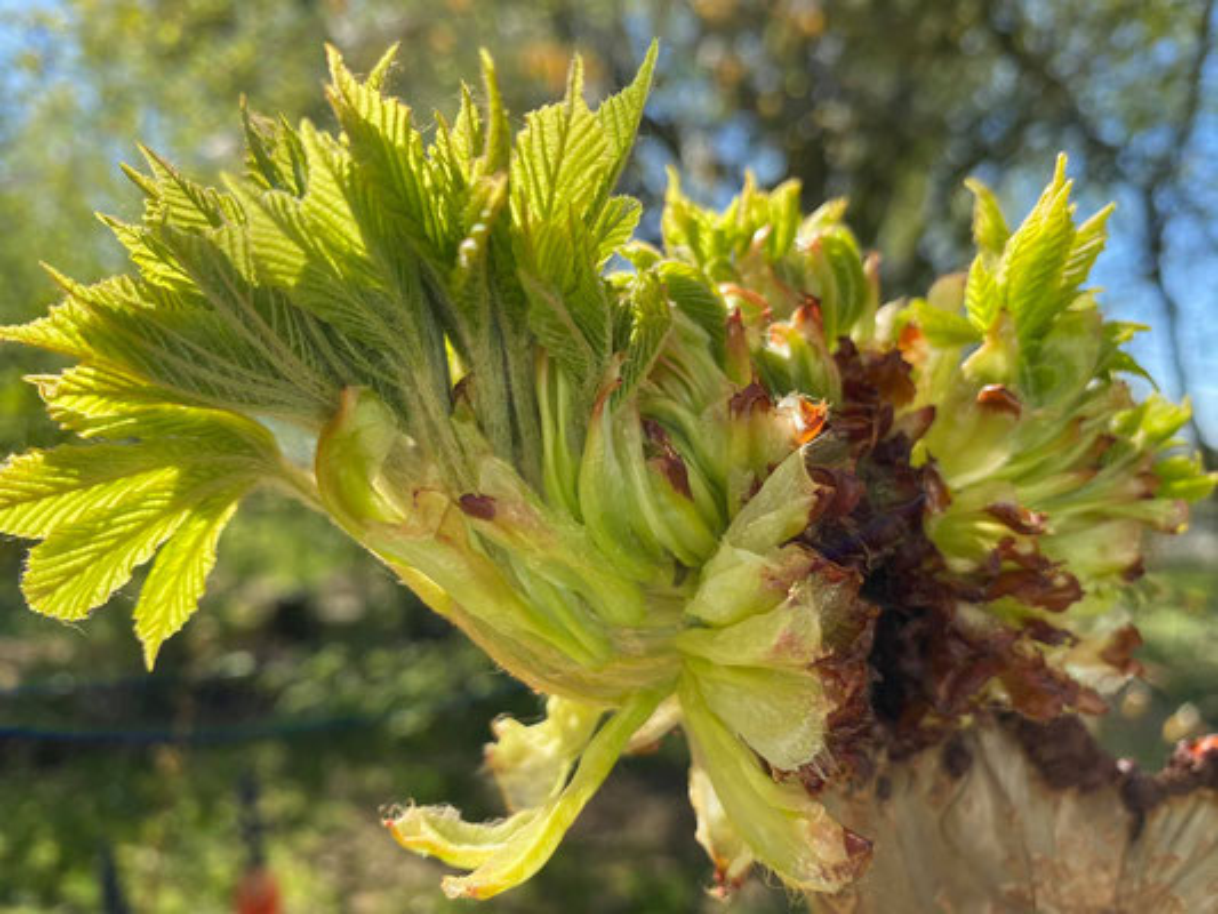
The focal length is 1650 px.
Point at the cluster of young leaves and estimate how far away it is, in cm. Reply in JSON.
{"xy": [1045, 401], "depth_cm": 18.9}
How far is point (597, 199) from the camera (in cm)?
16.7
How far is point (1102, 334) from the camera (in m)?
0.192
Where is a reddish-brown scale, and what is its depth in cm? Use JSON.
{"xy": [666, 458], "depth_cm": 16.8}
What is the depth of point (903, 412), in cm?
18.8
